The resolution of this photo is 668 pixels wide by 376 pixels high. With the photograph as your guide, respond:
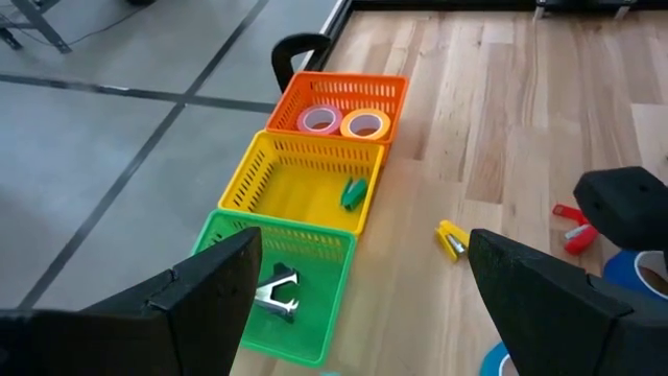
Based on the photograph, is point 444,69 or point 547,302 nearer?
point 547,302

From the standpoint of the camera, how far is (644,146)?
370 mm

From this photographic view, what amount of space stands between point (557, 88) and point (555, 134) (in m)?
0.08

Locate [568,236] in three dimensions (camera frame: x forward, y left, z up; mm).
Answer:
(317, -220, -43)

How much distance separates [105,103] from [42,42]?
136.0cm

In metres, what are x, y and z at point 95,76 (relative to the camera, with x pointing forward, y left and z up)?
(2.349, 1.692, 0.802)

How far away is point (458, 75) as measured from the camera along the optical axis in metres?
0.49

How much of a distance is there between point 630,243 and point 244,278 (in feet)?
0.84

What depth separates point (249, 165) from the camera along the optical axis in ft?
1.27

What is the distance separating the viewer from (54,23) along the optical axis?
2930 millimetres

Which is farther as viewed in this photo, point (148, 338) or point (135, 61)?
point (135, 61)

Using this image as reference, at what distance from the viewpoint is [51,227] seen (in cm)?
159.5

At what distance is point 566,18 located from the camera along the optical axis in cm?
51.8

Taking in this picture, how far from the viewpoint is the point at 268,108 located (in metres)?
1.82

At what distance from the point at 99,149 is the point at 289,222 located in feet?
6.66

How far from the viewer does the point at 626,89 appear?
1.378ft

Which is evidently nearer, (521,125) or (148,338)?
(148,338)
